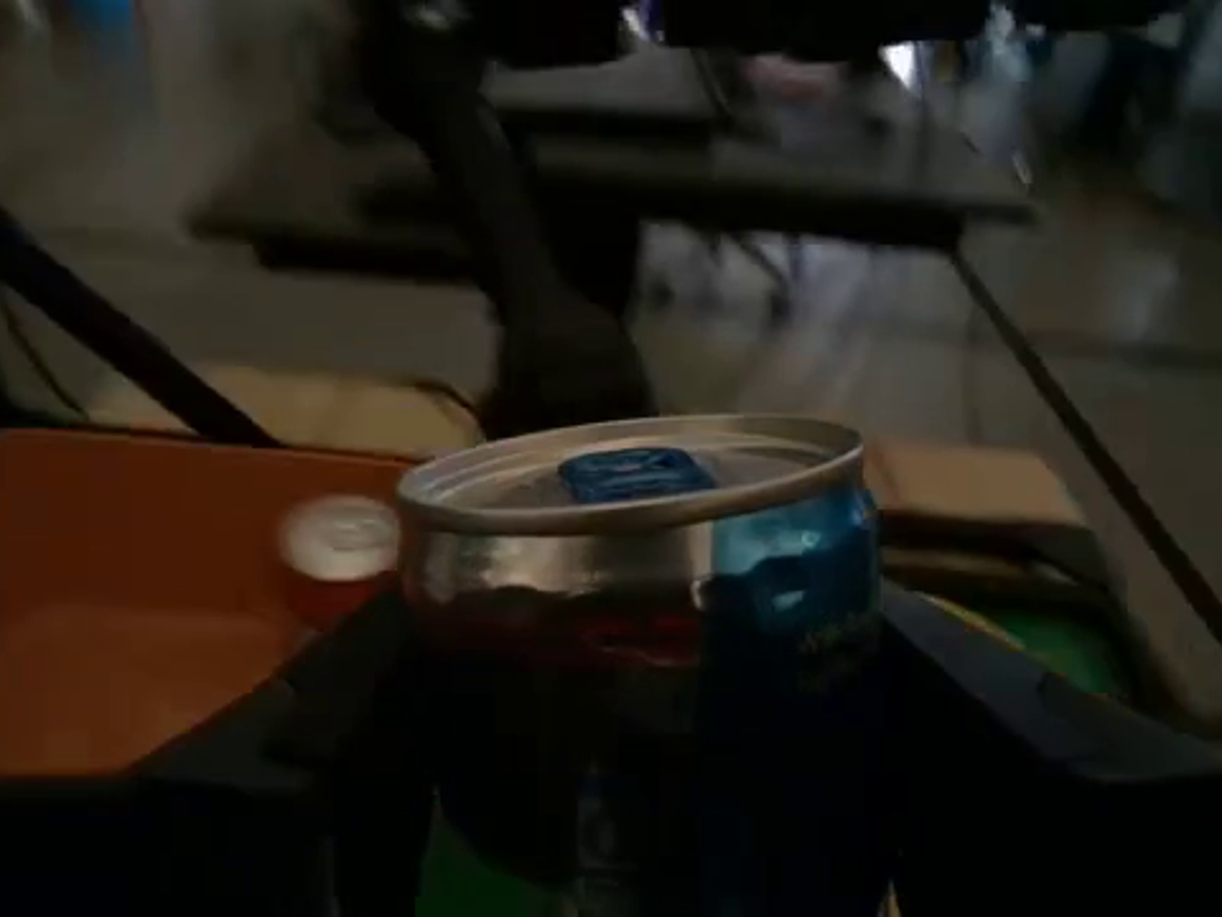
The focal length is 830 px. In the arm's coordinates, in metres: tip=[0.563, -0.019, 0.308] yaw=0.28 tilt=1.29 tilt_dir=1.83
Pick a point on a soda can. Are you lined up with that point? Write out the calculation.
Soda can: at (645, 592)
Spot straight below the gripper: (621, 604)
Gap right in the picture ~ -0.003 m
Gap up in the picture ~ -0.025 m
Picture right, in the arm's axes = (cos(yaw), sin(yaw)) = (cos(0.28), sin(0.28)) = (0.961, 0.276)
Picture up, in the arm's axes = (-sin(yaw), cos(yaw)) = (-0.276, 0.961)
Move = gap right * picture right + gap up * picture up = -0.003 * (0.961, 0.276) + (-0.025) * (-0.276, 0.961) = (0.004, -0.025) m
New position = tip + move = (0.563, -0.019) + (0.004, -0.025) = (0.567, -0.044) m
Distance to move = sqrt(0.004**2 + (-0.025)**2) = 0.025 m
Lined up (within 0.02 m)? 0.025 >= 0.02, so no
